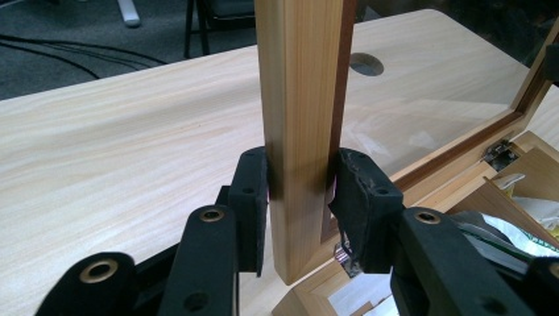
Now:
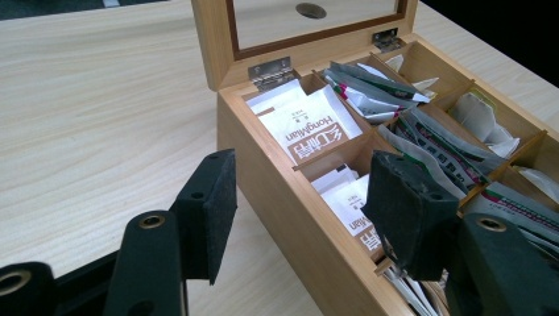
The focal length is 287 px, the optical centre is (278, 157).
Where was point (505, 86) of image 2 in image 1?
out of view
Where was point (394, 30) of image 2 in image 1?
[509, 135]
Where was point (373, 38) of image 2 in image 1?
[485, 153]
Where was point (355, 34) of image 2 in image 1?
[466, 157]
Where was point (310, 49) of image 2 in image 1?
[413, 193]
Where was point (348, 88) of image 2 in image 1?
hidden
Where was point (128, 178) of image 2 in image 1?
out of view
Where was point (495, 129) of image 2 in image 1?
out of view
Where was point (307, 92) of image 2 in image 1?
hidden
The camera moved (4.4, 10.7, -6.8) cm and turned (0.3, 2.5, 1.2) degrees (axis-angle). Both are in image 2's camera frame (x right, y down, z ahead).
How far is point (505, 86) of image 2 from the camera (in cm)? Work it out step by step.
In image 1: out of view, so can't triangulate
Depth ≈ 40.7 cm
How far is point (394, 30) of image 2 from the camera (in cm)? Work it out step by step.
In image 1: (509, 135)
Lens distortion: small
With the camera's turn undone = (509, 135) rotated by (-0.3, -2.5, -1.2) degrees = (488, 133)
Disparity in y = 133 - 30 = 103 px
Pixels from centre = 133 - 157 = -24 px
Depth = (focal length × move down - pixels from centre × move ahead) / disparity = (287 × 10.7 - (-24) × (-6.8)) / 103 = (3070.9 - 163.2) / 103 = 2907.7 / 103 = 28.2 cm
